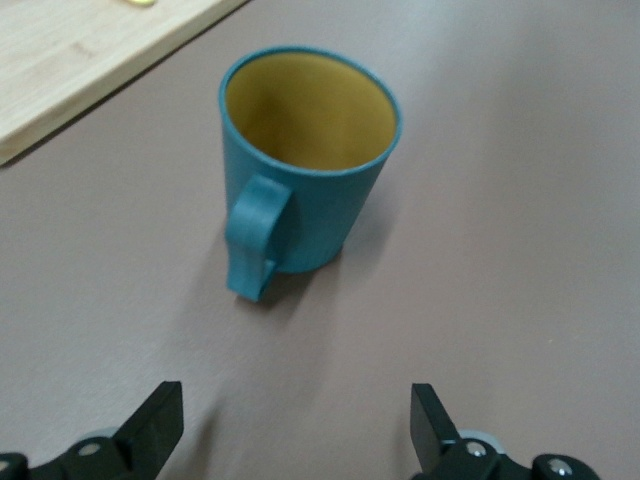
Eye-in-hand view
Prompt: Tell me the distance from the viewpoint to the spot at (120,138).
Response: The camera is 255 millimetres from the spot at (120,138).

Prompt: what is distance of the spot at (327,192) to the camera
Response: Somewhere near 159 millimetres.

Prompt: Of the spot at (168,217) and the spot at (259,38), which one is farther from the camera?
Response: The spot at (259,38) is more distant.

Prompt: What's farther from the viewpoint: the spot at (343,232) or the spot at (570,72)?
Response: The spot at (570,72) lies farther out.

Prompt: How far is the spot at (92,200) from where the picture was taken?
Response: Somewhere near 228 millimetres.

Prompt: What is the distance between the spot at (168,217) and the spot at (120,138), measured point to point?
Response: About 71 millimetres.

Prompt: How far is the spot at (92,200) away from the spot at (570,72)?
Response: 484 millimetres or so.

